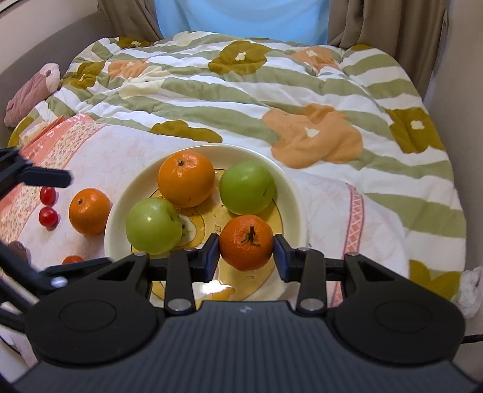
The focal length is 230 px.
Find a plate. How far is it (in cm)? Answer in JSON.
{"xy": [284, 214], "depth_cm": 21.9}
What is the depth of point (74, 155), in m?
0.320
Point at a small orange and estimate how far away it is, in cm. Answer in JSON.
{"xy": [247, 238], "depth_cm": 12.8}
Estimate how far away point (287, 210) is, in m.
0.215
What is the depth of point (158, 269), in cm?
9.0
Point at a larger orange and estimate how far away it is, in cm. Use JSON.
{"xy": [89, 208], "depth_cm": 20.8}
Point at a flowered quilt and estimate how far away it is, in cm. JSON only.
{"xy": [347, 116], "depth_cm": 56.8}
